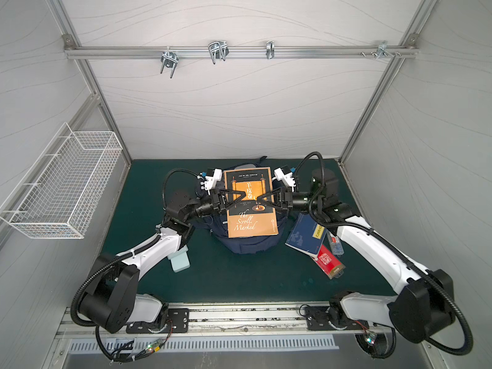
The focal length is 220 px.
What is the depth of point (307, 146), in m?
1.22
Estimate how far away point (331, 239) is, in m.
0.93
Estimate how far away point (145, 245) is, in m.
0.51
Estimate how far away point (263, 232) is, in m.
0.66
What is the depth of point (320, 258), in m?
0.89
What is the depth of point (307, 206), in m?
0.65
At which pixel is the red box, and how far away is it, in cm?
(330, 263), 88.0 cm
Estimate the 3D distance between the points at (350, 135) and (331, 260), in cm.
65.7
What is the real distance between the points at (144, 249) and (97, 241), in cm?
59.1
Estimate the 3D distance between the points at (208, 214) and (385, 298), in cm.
48.8
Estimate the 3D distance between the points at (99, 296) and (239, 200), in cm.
40.5
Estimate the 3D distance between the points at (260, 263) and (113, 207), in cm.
75.1
